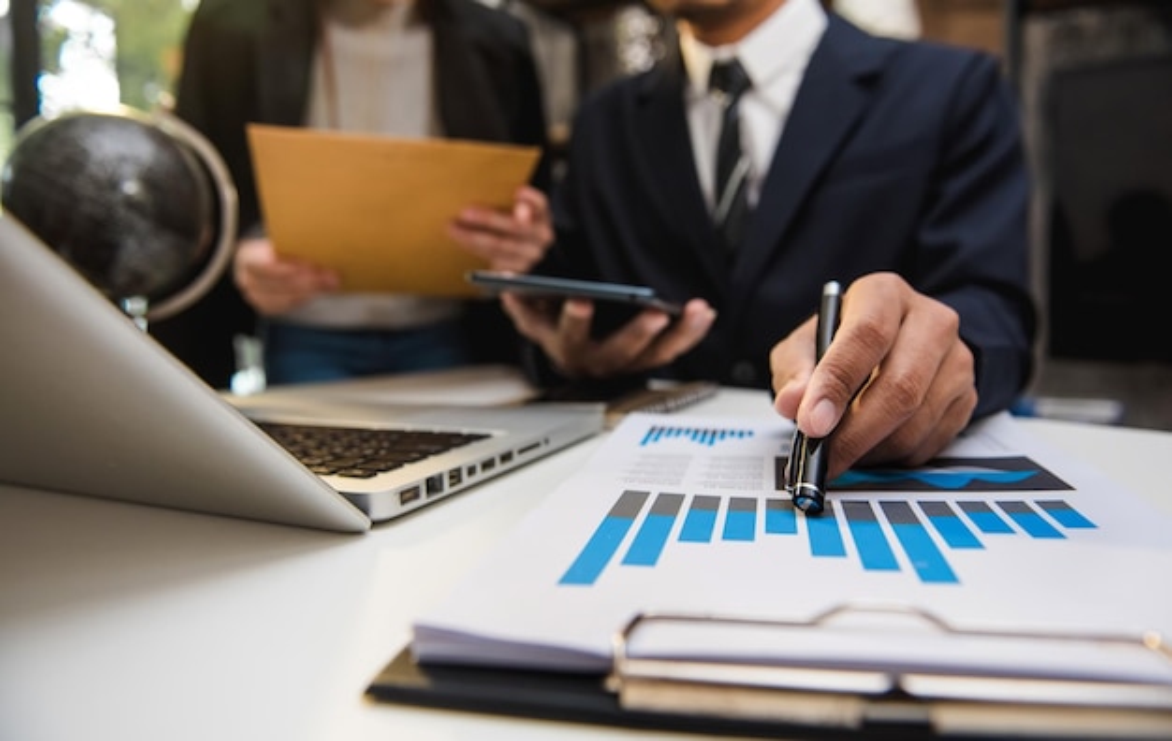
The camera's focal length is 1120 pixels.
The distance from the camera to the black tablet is 83.6 cm.
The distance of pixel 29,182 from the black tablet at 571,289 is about 53.7 cm.
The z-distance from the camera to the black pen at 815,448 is 57.7 cm.
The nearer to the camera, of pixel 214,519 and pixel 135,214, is pixel 214,519.
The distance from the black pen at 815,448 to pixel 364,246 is 66.1 cm.
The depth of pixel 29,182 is 101.7 cm.
